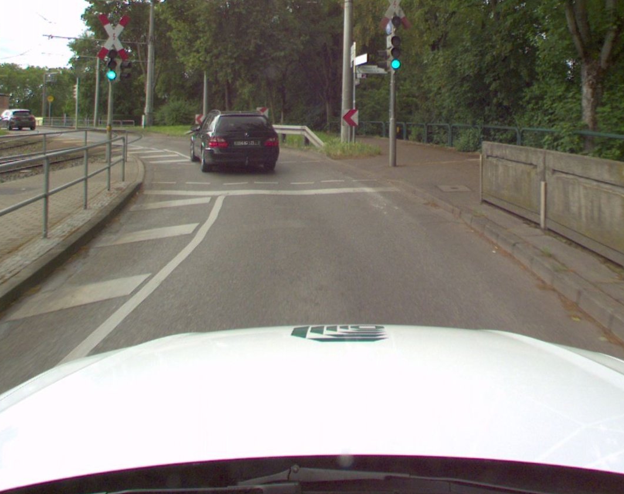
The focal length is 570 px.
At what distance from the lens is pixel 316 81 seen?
41915 millimetres

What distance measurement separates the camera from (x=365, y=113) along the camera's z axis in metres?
32.5

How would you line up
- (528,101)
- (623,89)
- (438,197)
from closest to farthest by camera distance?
(438,197)
(623,89)
(528,101)

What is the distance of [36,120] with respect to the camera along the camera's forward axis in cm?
4030

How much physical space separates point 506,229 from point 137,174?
29.4 ft

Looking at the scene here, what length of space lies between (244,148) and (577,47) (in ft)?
24.0

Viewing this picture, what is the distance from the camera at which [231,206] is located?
359 inches

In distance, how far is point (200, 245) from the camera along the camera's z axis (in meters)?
6.69

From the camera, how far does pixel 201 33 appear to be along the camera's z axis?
27.0 m

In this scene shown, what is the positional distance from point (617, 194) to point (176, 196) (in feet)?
24.1

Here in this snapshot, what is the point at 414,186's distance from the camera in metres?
10.3

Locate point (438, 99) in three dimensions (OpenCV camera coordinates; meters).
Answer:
(5.16, -5.76, 22.12)

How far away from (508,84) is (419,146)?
5.09 m

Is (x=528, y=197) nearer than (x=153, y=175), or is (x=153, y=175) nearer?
(x=528, y=197)

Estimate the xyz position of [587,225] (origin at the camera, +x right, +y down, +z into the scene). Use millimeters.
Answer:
(2609, -199, 5377)

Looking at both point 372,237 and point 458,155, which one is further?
point 458,155

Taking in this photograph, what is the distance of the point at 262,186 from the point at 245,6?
59.5 ft

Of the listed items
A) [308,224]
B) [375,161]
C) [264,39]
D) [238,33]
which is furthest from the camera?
[264,39]

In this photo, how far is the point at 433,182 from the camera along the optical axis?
1072cm

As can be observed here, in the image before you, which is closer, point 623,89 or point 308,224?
point 308,224

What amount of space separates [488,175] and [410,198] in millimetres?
1690

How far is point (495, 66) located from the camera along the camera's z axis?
15.6 metres

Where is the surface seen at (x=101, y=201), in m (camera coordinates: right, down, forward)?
(-3.20, -0.70, 8.89)
